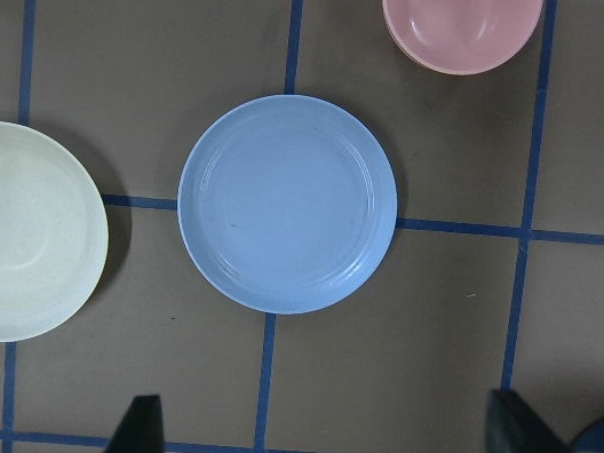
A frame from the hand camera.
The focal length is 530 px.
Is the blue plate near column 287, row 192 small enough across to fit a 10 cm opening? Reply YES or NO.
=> NO
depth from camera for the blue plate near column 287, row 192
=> That's 19.9 in.
